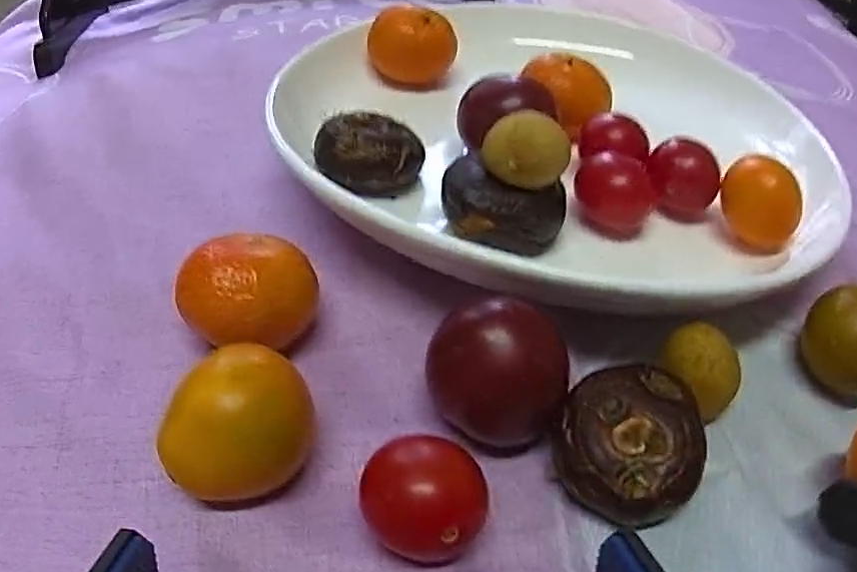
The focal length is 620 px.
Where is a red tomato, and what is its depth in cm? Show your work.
Location: (424, 495)
Opposite edges: (364, 467), (481, 526)
Apparent span = sqrt((481 - 364)^2 + (526 - 467)^2) = 131 px
Real span ≈ 3.0 cm
Distance = focal length * real span / apparent span = 620 * 3.0 / 131 = 14.2 cm
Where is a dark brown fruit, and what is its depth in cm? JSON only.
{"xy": [631, 436], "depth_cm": 14.3}
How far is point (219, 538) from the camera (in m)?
0.151
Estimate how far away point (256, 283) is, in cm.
17.3
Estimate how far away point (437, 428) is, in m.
0.170
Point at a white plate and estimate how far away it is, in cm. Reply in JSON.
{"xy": [670, 83], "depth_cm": 28.7}
